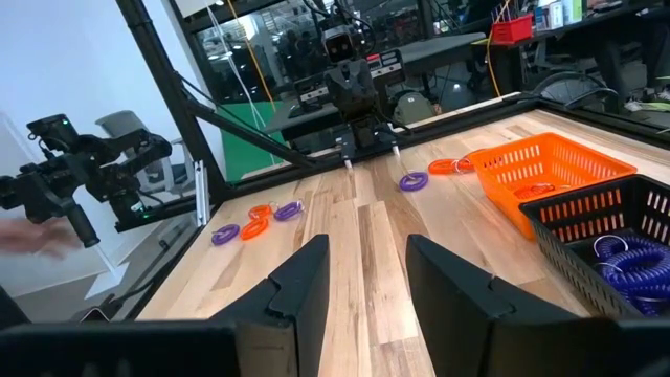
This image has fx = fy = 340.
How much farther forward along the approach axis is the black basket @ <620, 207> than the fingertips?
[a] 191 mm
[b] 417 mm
[a] 191 mm

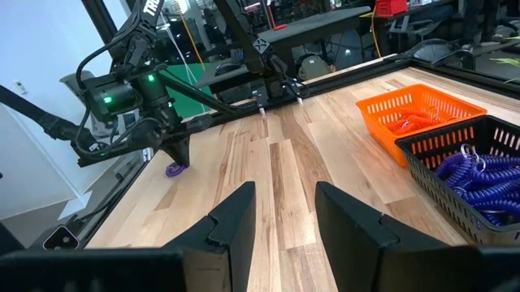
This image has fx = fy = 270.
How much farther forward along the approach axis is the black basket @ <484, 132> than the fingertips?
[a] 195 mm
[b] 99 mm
[a] 195 mm

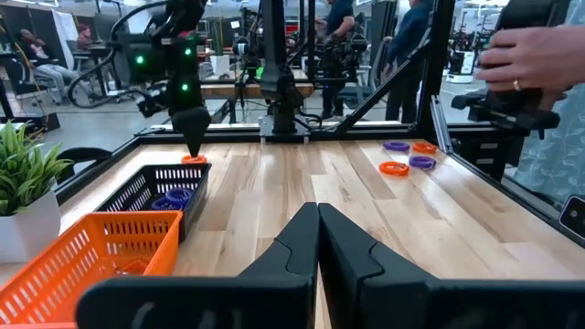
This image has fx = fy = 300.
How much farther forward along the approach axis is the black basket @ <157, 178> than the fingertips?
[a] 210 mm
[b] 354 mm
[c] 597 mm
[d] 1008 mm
[b] 354 mm

